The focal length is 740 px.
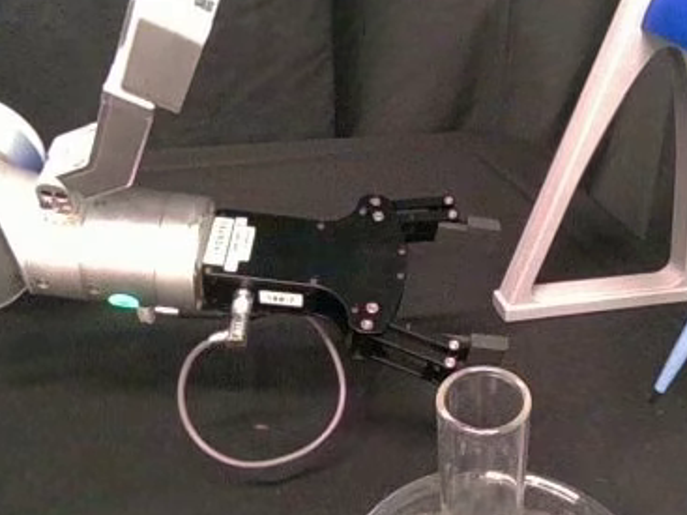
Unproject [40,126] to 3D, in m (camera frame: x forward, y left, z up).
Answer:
(0.741, 0.285, 0.123)

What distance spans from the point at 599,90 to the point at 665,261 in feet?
0.70

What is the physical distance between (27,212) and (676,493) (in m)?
0.36

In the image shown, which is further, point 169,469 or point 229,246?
point 169,469

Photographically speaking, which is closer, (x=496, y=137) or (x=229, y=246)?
(x=229, y=246)

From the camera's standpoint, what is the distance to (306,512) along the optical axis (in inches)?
14.54

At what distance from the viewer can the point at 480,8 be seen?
0.75 meters

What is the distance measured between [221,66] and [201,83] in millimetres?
26

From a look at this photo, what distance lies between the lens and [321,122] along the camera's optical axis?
779 millimetres

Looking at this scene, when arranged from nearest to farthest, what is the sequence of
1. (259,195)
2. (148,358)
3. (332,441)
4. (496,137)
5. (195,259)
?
1. (195,259)
2. (332,441)
3. (148,358)
4. (259,195)
5. (496,137)

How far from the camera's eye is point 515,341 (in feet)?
1.64

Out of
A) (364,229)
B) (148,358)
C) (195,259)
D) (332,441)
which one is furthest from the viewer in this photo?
(148,358)

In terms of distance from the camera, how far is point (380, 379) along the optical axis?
1.504ft

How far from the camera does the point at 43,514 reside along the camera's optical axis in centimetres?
36.9

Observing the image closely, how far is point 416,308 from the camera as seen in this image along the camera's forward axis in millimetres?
532

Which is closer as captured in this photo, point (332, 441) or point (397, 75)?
point (332, 441)

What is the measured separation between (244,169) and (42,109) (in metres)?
0.19

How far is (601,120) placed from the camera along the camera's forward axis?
0.45 m

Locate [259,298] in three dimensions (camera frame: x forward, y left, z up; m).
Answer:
(0.359, 0.040, -0.020)

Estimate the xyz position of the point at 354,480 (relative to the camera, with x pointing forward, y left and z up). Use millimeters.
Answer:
(387, -6, -118)

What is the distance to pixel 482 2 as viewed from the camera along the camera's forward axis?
747 mm

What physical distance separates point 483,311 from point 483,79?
0.35m

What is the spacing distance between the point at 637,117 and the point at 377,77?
0.968 feet
